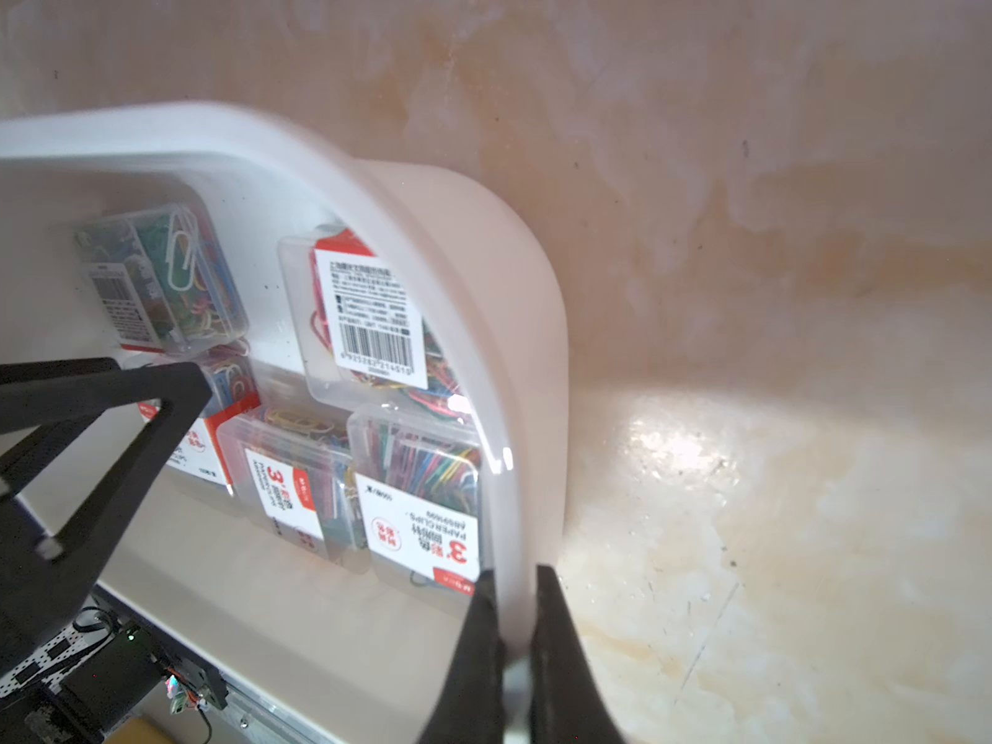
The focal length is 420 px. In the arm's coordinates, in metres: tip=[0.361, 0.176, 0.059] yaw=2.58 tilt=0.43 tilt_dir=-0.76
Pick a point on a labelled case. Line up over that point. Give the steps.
Labelled case: at (155, 267)
Spot straight below the gripper: (577, 475)
Gap right in the picture ≈ -0.157 m
Gap up in the picture ≈ 0.056 m
Picture right, in the arm's axes = (cos(yaw), sin(yaw)) = (cos(2.58), sin(2.58)) = (-0.846, 0.533)
Picture up, in the arm's axes = (-sin(yaw), cos(yaw)) = (-0.533, -0.846)
Move = gap right × picture right + gap up × picture up = -0.157 × (-0.846, 0.533) + 0.056 × (-0.533, -0.846) = (0.103, -0.131) m
Goal = tip + move = (0.361, 0.176) + (0.103, -0.131) = (0.464, 0.045) m
Distance to move = √(0.103² + (-0.131)²) = 0.167 m
Lined up before moving (within 0.02 m)? 0.167 ≥ 0.02, so no
